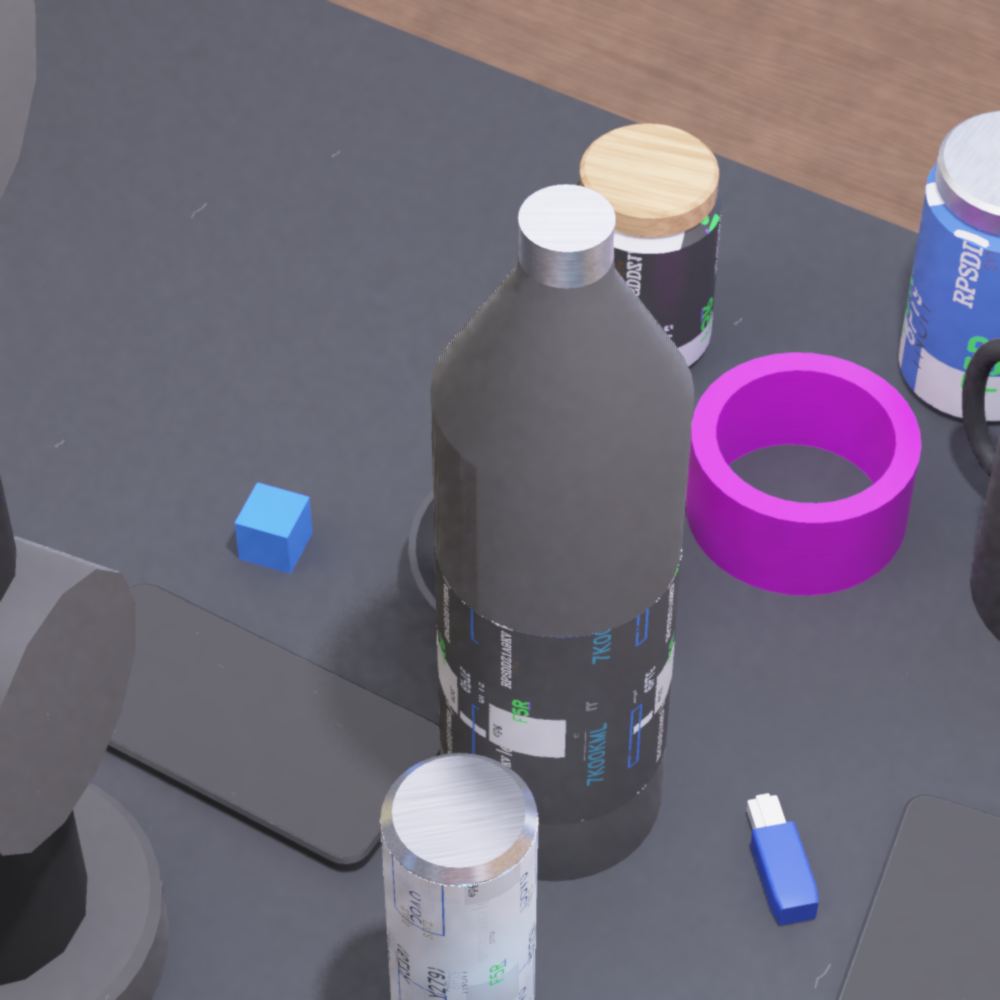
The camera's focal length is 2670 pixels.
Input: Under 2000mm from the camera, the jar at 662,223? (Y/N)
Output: Y
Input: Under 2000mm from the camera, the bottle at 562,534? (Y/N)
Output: Y
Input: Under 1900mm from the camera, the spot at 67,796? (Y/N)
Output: Y
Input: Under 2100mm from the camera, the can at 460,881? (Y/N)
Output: Y
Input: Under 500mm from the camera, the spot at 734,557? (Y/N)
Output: N
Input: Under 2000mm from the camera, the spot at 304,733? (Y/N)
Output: Y
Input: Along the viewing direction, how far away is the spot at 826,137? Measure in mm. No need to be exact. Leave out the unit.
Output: 2400
